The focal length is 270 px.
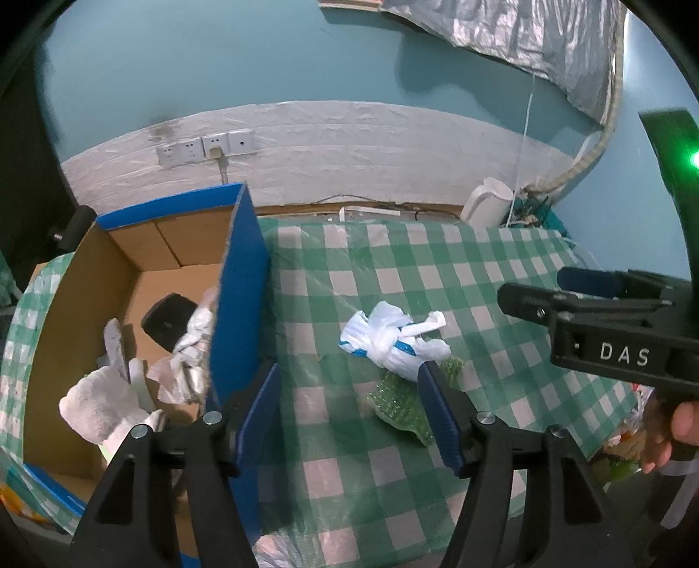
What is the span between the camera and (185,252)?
0.936 ft

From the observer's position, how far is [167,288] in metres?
0.290

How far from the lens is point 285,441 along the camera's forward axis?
20.5 centimetres

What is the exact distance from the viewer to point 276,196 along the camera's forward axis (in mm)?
868

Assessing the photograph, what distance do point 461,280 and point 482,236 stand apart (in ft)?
0.329

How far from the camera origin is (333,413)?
9.06 inches

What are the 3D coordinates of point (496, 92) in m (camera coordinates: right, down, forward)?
(0.473, -0.644, 0.574)

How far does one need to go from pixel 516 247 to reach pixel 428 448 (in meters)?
0.363

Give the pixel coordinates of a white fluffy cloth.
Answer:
(98,404)

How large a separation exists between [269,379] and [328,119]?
78.1cm

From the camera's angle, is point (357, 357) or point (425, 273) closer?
point (357, 357)

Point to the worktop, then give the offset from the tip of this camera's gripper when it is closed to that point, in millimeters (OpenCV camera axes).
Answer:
[393,270], offset (60, -66, 212)

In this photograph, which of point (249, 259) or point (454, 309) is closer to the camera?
point (249, 259)

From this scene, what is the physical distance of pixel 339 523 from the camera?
0.169 m

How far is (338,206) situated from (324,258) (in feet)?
2.193

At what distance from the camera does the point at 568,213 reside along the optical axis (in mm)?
869

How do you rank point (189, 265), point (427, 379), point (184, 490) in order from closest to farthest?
point (427, 379) → point (184, 490) → point (189, 265)

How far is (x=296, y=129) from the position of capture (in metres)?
0.674

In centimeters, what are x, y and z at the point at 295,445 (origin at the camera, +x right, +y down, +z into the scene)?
(-4.6, 13.2, 20.5)
